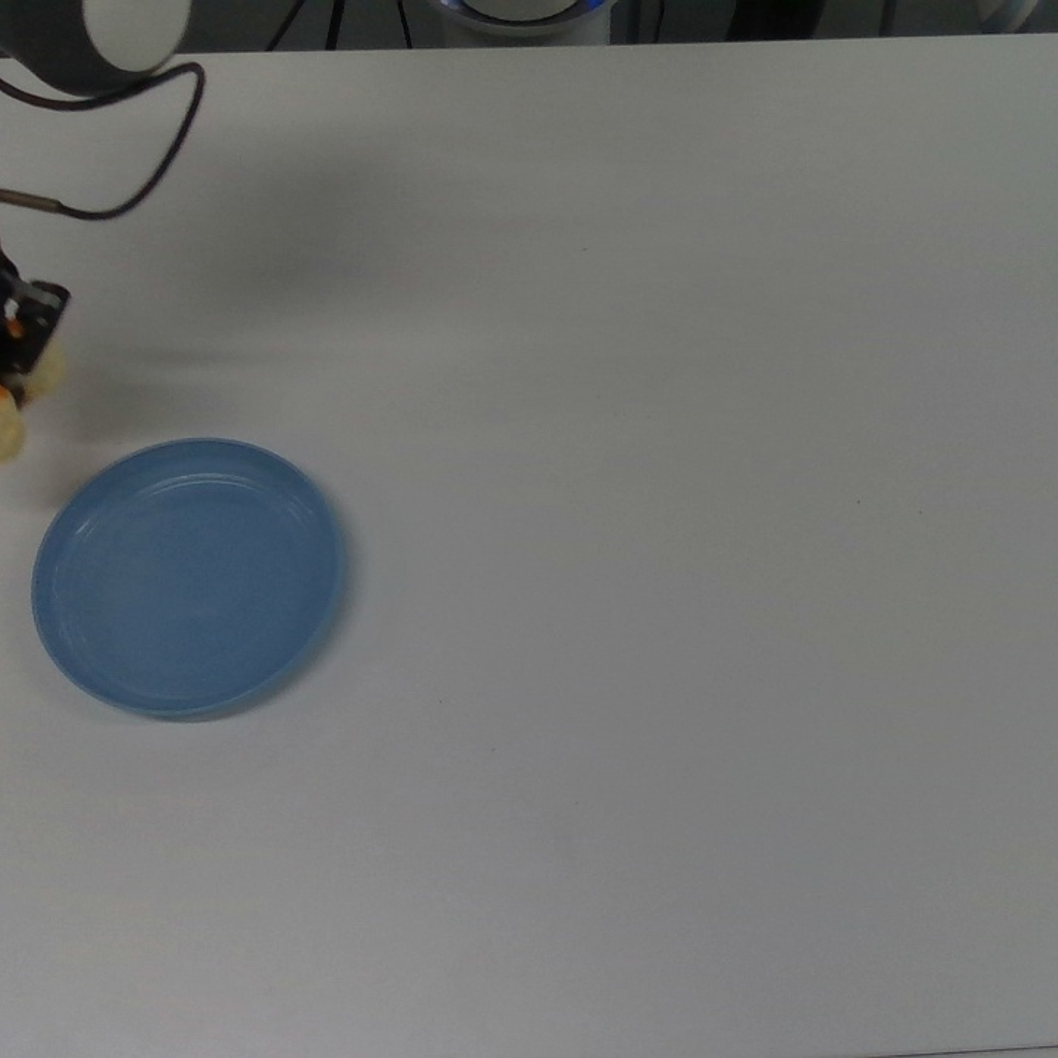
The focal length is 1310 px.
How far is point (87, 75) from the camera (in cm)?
61.9
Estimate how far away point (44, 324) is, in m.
0.755
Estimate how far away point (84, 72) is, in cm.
61.7
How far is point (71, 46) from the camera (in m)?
0.603
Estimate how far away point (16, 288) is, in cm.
75.1
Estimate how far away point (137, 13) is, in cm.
60.7
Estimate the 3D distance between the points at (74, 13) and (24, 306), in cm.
21.9
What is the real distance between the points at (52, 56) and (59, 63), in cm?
0.5
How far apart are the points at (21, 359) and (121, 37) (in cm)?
24.8
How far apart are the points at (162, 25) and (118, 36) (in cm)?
2.3
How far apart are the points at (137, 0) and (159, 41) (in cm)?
2.4
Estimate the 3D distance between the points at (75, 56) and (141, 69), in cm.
3.1
